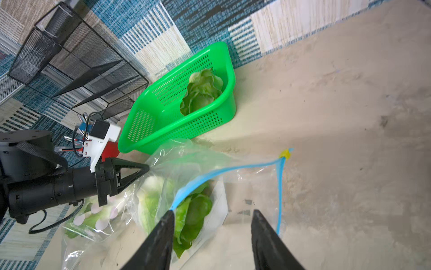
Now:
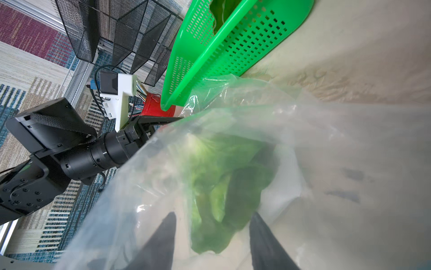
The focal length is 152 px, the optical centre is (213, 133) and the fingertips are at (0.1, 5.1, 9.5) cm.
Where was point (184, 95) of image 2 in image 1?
[146, 145]
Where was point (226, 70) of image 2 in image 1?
[183, 135]
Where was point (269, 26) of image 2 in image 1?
[214, 119]
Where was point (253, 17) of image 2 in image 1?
[207, 114]
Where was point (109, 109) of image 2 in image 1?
[88, 148]
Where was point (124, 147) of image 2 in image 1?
[98, 184]
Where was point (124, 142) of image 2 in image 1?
[101, 179]
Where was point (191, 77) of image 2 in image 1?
[158, 135]
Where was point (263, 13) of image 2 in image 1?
[212, 113]
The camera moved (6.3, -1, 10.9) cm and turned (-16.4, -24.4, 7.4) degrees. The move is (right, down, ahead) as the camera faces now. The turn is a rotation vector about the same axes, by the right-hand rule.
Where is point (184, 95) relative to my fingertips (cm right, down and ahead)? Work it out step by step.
Same point in image 1: (146, 145)
Lens distortion: small
With the camera's turn undone = (146, 145) rotated by (16.4, 24.4, -7.4) degrees = (214, 105)
Disparity in x = 214 − 184 = 30 px
Pixels from centre = 214 − 213 = 1 px
Depth = (focal length × move right − pixels from centre × move ahead) ÷ disparity = (152 × 6.3 − 1 × 10.9) ÷ 30 = (957.6 − 10.9) ÷ 30 = 946.7 ÷ 30 = 31.6 cm
Right of the camera ≈ -5.9 cm
Down from the camera ≈ -7.4 cm
Offset = (right, down, depth) − fingertips = (-5.9, -7.4, 31.6) − (0.1, 5.1, 9.5) = (-6.0, -12.5, 22.1) cm
If I closed now, would that point be between the fingertips? no
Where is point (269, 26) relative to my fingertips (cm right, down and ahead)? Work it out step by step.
Same point in image 1: (214, 119)
Lens distortion: small, but non-square pixels can throw off triangulation
Depth ≈ 19.9 cm
Right of the camera ≈ 7.4 cm
Down from the camera ≈ -13.1 cm
Offset = (right, down, depth) − fingertips = (7.4, -13.1, 19.9) − (0.1, 5.1, 9.5) = (7.3, -18.2, 10.4) cm
If I closed now, would that point be between the fingertips? no
